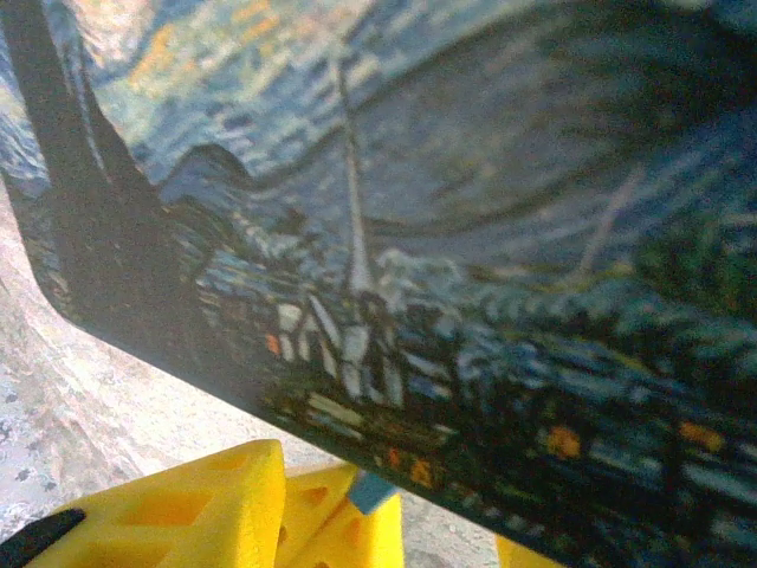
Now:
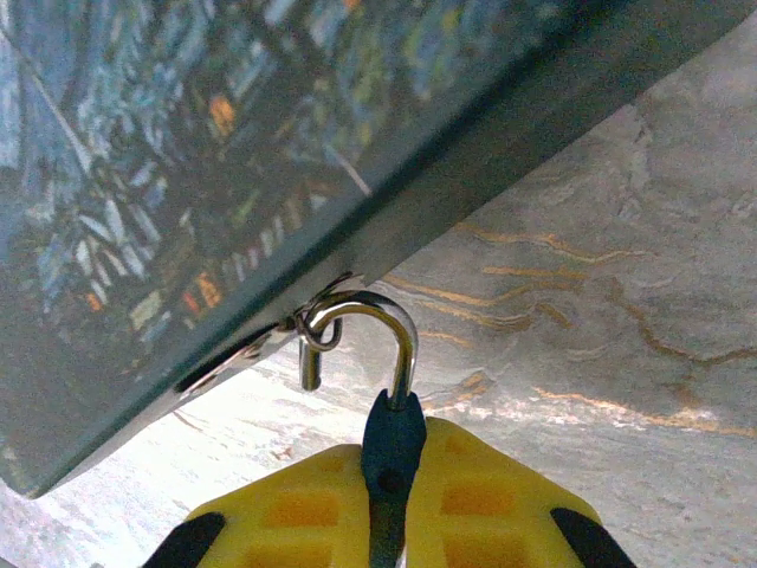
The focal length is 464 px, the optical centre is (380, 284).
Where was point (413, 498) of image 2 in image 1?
on the gripper
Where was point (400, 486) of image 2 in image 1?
on the gripper
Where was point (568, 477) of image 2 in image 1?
out of view
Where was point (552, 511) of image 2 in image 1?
on the gripper
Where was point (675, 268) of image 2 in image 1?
out of view
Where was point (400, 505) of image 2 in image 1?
on the gripper
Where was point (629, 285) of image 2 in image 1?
out of view
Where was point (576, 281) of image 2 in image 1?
out of view
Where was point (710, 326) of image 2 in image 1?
out of view
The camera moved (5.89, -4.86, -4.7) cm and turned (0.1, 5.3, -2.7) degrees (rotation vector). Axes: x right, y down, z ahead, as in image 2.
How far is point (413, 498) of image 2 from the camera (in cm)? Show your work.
In image 1: it moves with the camera, so can't triangulate
Depth ≈ 6.6 cm
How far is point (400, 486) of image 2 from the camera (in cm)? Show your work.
In image 1: it moves with the camera, so can't triangulate
Depth ≈ 7.4 cm
